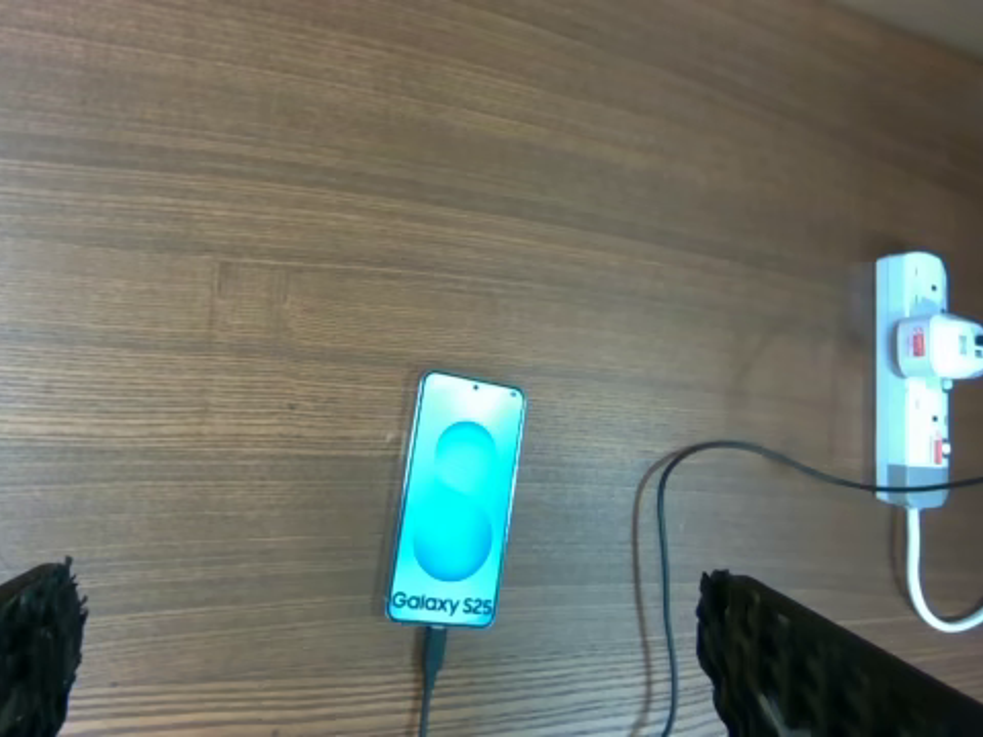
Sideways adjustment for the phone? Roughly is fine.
It's 30 millimetres to the right.
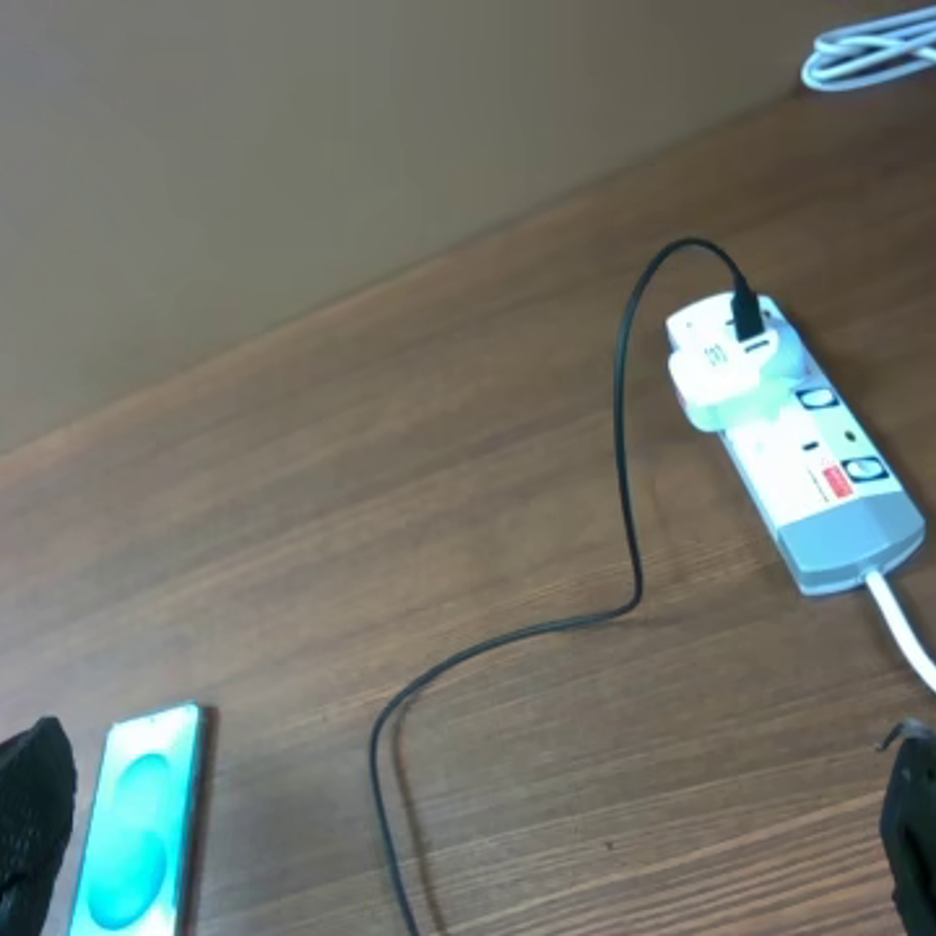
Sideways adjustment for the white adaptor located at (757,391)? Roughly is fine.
It's 145 millimetres to the right.
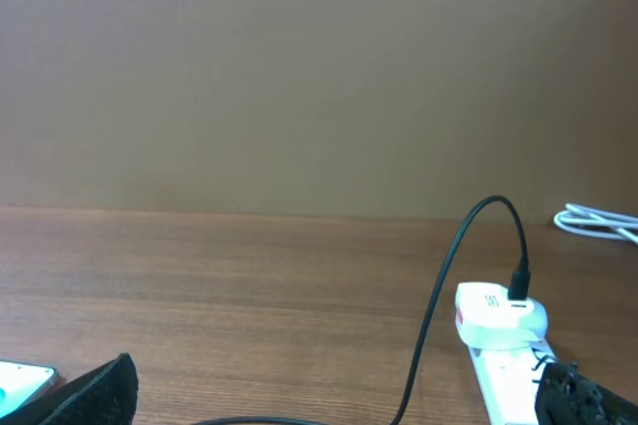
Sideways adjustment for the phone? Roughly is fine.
It's 259 millimetres to the left.
